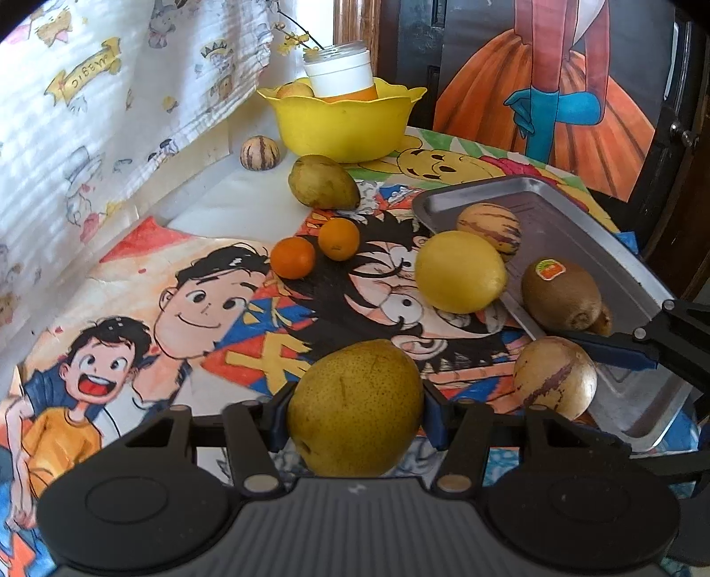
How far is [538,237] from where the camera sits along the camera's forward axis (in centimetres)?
28.8

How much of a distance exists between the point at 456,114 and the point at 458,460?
2.585 ft

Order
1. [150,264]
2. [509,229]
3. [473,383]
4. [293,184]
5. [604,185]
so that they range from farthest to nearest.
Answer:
1. [604,185]
2. [293,184]
3. [150,264]
4. [509,229]
5. [473,383]

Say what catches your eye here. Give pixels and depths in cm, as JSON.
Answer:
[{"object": "lemon", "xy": [462, 271], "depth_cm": 19.5}, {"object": "printed curtain", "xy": [111, 111], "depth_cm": 14.9}, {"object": "white jar", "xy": [342, 73], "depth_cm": 31.3}, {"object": "kiwi", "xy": [562, 293], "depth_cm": 18.3}, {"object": "yellow bowl", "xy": [342, 124], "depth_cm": 33.0}, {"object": "striped melon", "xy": [488, 227], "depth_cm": 23.0}]

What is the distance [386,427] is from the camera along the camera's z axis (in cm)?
11.0

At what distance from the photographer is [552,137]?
2.021 ft

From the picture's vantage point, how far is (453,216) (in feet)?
1.014

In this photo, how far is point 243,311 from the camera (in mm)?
217

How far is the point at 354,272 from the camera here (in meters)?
0.251

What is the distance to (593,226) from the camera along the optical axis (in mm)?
289

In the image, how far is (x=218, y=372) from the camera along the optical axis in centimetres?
17.9

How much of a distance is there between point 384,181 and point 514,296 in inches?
8.42

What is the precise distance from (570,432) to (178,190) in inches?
14.99

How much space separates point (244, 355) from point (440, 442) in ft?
0.430

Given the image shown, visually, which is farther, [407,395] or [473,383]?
[473,383]

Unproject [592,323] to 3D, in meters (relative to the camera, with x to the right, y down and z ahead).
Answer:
(0.161, 0.011, 0.184)

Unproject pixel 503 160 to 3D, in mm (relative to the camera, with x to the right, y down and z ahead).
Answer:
(235, -240, 455)

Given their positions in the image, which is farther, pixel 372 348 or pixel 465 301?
pixel 465 301
